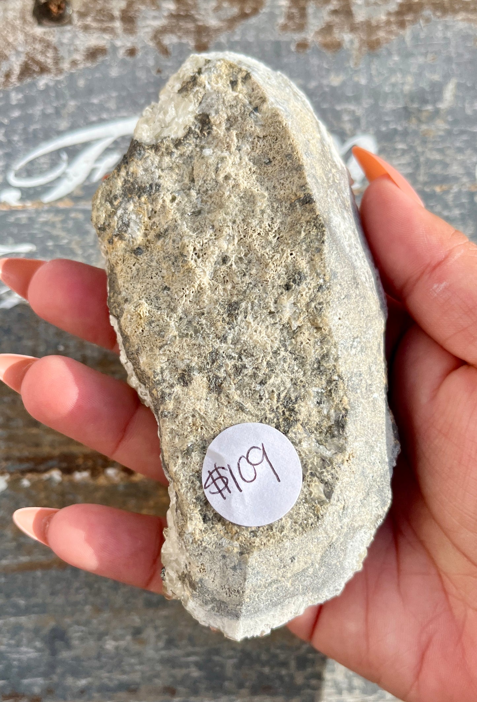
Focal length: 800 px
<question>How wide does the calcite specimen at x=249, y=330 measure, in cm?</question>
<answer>6.4 cm.</answer>
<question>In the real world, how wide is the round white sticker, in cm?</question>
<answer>2.5 cm.</answer>
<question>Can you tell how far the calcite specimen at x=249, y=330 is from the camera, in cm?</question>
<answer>19.1 cm.</answer>
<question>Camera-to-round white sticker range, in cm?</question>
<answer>18.9 cm.</answer>
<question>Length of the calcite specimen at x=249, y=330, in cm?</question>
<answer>13.7 cm.</answer>
